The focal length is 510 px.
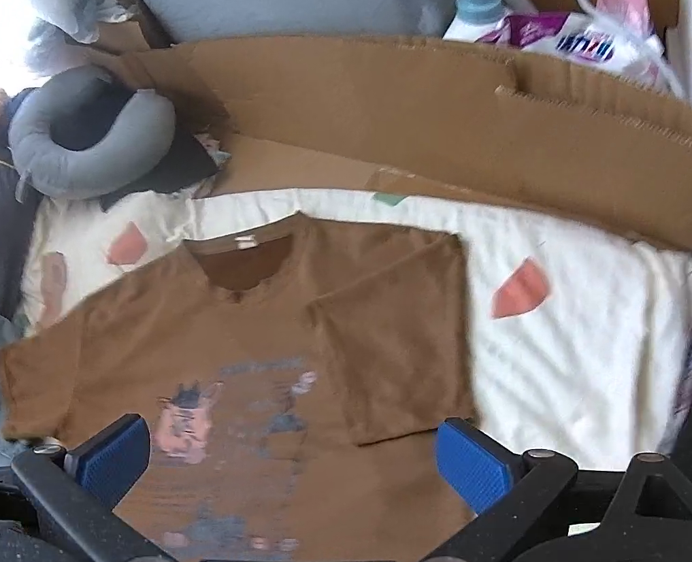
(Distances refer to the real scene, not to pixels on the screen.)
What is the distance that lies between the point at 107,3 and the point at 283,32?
317 mm

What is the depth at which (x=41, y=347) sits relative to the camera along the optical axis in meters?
0.729

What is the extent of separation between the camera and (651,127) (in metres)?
0.367

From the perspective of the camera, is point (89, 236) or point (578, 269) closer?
point (578, 269)

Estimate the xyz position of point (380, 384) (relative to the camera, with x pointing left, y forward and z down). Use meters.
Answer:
(-0.040, 0.555, 0.115)

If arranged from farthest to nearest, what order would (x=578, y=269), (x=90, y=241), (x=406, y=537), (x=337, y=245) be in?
(x=90, y=241)
(x=337, y=245)
(x=578, y=269)
(x=406, y=537)

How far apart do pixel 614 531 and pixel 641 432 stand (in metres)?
0.467

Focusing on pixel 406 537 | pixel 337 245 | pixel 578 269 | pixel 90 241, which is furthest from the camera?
pixel 90 241

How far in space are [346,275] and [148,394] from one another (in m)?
0.318

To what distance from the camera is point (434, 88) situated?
1.747 feet

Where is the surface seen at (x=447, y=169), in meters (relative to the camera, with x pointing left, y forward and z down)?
(-0.136, 0.653, -0.150)

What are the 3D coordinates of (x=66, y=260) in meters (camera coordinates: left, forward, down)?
(0.481, 0.773, -0.039)

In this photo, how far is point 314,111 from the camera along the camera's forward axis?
0.709 m

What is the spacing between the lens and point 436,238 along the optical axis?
2.045 feet

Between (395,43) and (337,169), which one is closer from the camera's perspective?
(395,43)

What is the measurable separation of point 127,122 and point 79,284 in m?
0.288

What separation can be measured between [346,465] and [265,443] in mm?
104

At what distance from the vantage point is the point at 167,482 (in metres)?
0.575

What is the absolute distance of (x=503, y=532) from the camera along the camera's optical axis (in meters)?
0.066

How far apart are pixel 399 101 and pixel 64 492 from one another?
1.946 ft

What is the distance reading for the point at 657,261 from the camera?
49.5 centimetres

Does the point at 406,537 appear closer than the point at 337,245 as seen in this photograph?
Yes

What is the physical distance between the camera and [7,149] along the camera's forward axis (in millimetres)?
764
